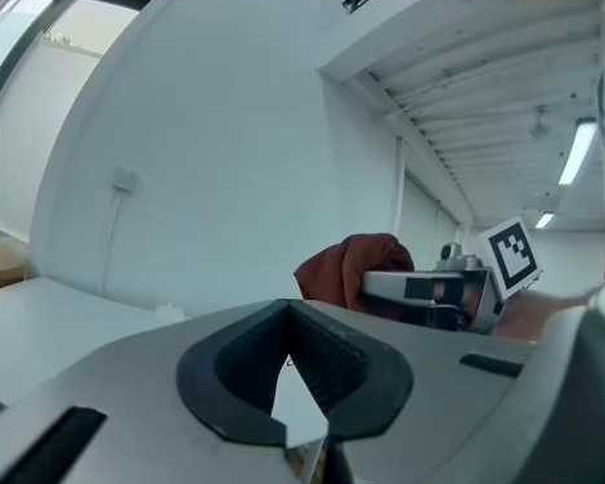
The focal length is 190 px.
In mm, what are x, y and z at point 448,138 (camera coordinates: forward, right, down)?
(1762, 1706, -1098)

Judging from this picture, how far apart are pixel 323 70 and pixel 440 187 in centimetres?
265.1

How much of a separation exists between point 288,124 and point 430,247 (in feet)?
10.336

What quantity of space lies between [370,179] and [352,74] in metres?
0.830

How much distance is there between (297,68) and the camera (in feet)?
3.166

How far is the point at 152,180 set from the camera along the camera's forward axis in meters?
0.651

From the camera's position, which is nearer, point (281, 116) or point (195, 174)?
point (195, 174)

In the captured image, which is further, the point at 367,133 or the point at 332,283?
the point at 367,133

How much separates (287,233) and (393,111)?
1.456m

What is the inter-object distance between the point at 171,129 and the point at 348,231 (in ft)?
4.068

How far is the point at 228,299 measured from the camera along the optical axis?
91.7cm

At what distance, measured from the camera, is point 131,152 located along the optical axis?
57.4cm

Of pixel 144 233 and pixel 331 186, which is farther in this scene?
pixel 331 186

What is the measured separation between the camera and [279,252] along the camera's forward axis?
1.063 meters

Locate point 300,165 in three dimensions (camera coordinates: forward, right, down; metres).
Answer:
(1.078, -0.006, -0.448)

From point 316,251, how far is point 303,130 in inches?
29.70

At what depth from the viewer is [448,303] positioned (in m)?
0.167

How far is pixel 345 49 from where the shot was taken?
2.856 feet

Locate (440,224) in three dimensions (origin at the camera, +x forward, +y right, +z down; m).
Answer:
(3.329, 2.625, -0.246)

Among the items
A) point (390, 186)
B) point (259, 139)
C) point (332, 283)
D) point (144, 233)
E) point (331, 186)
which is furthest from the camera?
point (390, 186)

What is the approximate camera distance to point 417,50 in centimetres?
88.4

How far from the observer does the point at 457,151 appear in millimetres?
1954

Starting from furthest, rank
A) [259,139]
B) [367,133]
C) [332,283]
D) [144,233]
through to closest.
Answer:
[367,133], [259,139], [144,233], [332,283]
